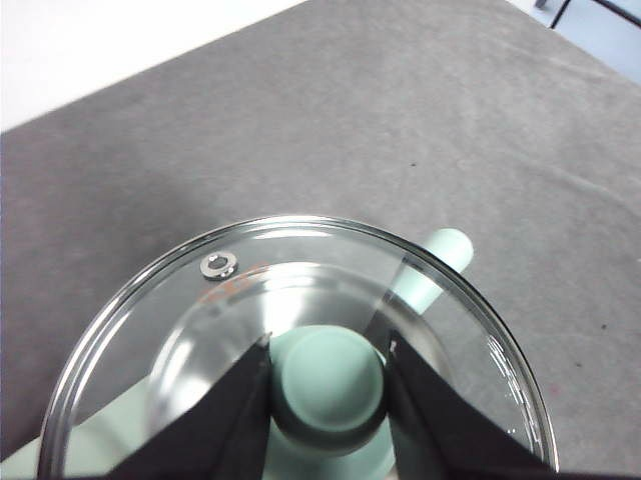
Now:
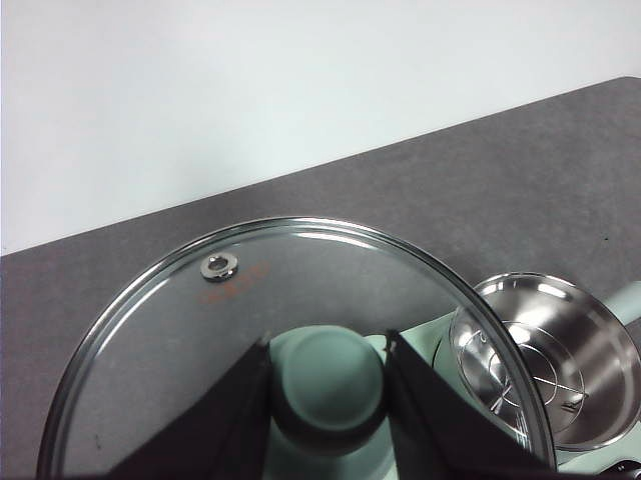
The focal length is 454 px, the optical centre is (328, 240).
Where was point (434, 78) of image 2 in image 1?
out of view
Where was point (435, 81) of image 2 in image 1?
out of view
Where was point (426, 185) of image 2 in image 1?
[172, 137]
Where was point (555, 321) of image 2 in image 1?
hidden
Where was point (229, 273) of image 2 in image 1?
moved
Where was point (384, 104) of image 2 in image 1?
[68, 22]
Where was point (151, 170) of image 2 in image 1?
out of view
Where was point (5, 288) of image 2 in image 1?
out of view
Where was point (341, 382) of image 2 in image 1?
moved
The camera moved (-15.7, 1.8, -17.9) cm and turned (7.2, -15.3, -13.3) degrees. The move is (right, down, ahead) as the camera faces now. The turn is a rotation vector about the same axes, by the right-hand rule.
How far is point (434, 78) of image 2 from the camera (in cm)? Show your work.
Match in image 1: out of view, so can't triangulate
Estimated depth ~ 68.2 cm
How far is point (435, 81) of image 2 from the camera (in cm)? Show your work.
Match in image 1: out of view, so can't triangulate
Estimated depth ~ 68.7 cm
